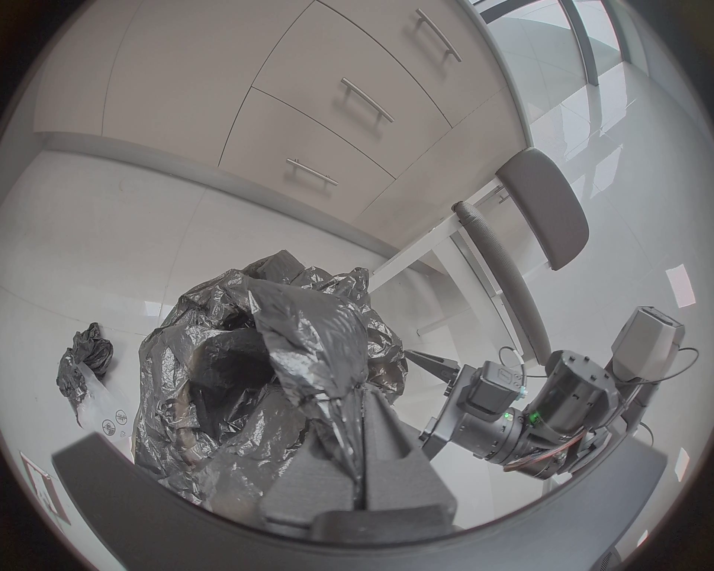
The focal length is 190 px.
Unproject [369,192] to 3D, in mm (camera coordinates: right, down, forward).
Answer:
(40, -290, 567)

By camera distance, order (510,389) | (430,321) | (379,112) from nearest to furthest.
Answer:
(510,389)
(379,112)
(430,321)

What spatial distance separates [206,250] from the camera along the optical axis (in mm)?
387

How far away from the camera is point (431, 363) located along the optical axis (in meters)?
0.23

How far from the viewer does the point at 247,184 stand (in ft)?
1.58

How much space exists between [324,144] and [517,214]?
3.040 ft

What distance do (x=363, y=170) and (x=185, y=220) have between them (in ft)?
1.63

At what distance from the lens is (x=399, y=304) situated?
0.83 meters

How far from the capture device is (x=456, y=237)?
0.975ft

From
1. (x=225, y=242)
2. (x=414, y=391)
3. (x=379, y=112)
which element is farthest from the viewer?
(x=414, y=391)

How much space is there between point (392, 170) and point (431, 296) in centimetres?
80.0

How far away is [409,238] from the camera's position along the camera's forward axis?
0.81 metres

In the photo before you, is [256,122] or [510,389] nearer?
[510,389]

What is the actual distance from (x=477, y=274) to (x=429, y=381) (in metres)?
0.59

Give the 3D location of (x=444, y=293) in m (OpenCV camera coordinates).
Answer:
(0.552, 0.049, 1.154)

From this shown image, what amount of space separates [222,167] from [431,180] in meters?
0.61

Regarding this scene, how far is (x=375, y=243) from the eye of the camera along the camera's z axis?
0.82 m

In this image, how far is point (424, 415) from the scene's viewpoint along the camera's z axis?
608 mm

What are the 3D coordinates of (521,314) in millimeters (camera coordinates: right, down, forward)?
(281, 49, 264)

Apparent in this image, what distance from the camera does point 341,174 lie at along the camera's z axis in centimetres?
49.3

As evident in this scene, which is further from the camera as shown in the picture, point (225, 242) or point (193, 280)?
point (225, 242)

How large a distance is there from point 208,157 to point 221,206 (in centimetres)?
15.1

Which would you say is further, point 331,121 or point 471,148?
point 471,148
